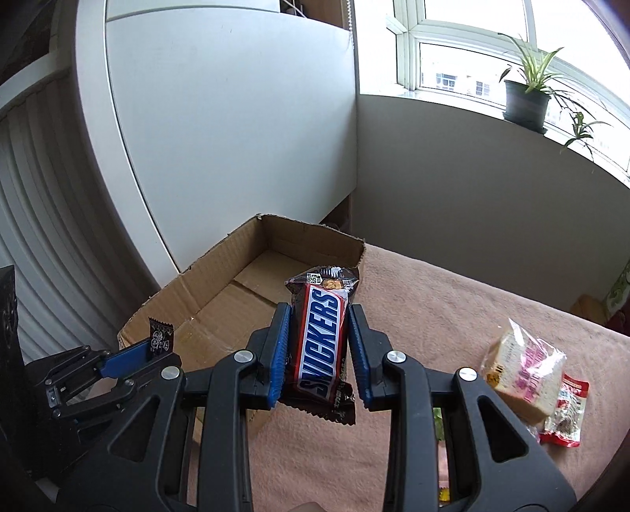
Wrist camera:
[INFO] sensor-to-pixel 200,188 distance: 31.5 cm.
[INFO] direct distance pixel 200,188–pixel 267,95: 20.2 cm.
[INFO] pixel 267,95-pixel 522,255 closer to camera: Pixel 267,95.
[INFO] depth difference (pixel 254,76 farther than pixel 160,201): 5.1 cm.
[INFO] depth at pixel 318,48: 40.6 cm.
